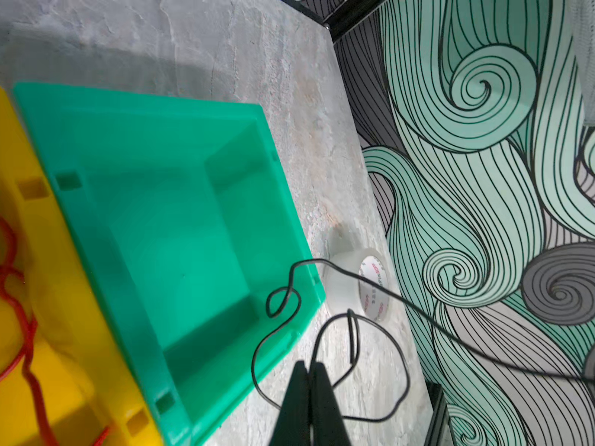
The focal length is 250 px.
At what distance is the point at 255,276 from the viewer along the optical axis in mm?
216

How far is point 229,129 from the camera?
17.0cm

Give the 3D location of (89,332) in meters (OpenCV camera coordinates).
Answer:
(-0.076, 0.037, 0.093)

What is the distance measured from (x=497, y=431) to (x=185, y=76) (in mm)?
763

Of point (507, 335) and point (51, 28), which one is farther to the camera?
point (507, 335)

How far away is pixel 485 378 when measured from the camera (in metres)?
0.475

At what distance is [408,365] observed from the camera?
438 mm

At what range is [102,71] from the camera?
185mm

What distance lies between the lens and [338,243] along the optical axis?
355mm

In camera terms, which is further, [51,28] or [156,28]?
[156,28]

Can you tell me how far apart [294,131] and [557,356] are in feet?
1.802

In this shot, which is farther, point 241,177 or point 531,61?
point 531,61

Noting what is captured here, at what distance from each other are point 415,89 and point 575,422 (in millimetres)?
601

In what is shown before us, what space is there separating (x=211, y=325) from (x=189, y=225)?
76mm

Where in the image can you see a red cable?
(10, 241)

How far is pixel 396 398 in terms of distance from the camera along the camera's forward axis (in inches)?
15.30

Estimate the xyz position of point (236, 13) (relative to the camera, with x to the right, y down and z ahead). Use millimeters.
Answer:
(-70, -224, 295)

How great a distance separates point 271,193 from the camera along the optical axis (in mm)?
182
